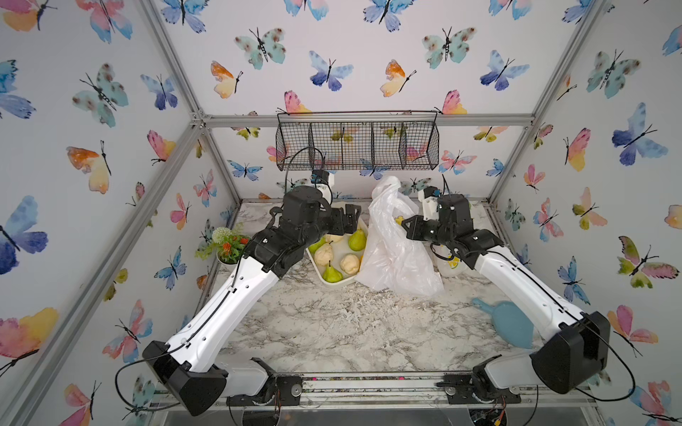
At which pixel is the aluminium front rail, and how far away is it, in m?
(348, 389), 0.766 m
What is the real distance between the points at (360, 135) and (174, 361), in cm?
84.2
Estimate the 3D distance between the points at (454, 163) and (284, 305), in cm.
87.7
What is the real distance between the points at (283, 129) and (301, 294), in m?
0.59
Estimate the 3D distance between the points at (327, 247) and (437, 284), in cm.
40.5
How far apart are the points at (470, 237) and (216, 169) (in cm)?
98.5
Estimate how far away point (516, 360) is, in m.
0.55
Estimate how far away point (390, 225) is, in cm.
77.2
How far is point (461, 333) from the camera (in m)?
0.86
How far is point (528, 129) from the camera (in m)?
0.97
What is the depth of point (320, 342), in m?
0.84
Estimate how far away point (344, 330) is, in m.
0.87
